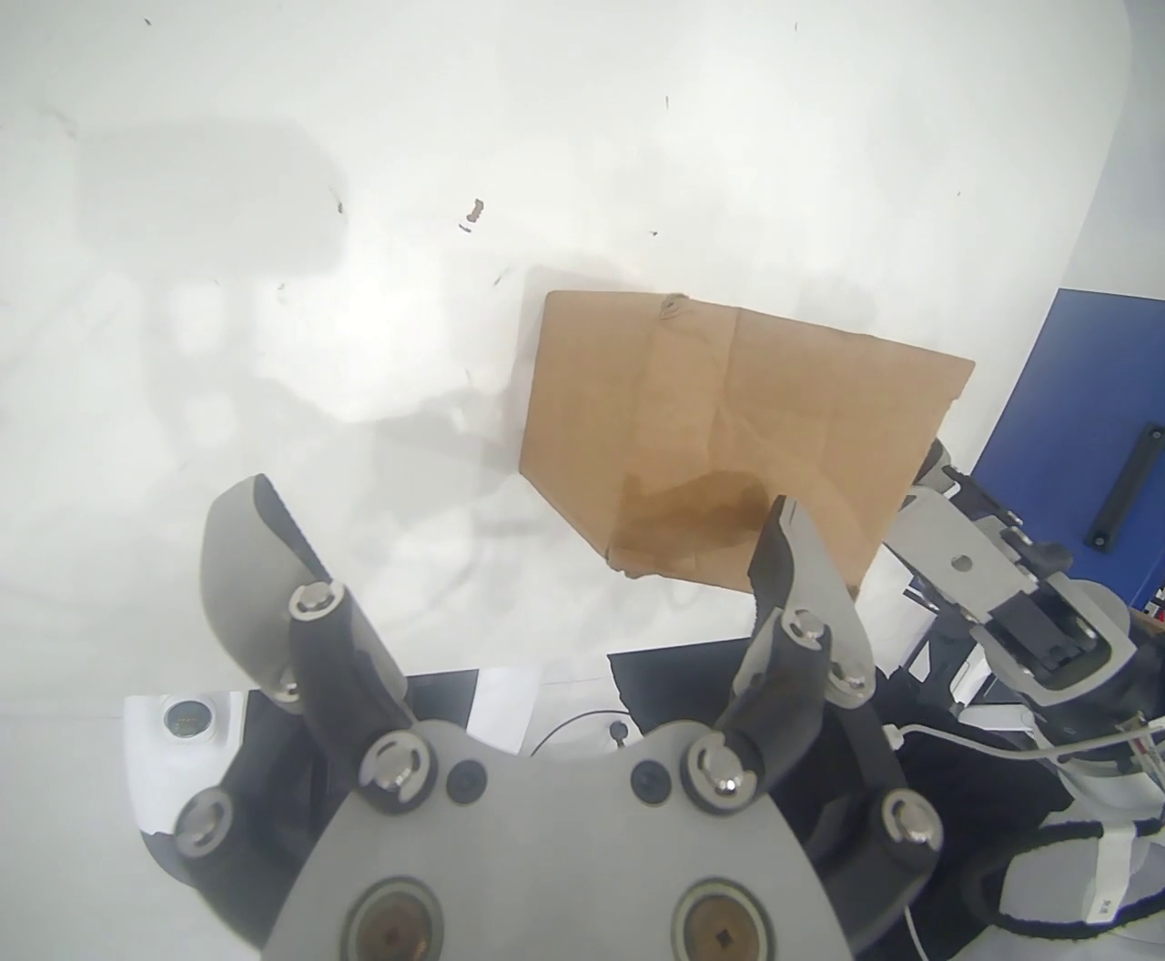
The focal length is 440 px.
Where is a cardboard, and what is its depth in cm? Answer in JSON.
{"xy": [673, 415], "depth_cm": 11.2}
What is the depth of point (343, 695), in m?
0.07
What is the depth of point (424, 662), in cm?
22.0
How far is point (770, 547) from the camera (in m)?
0.11
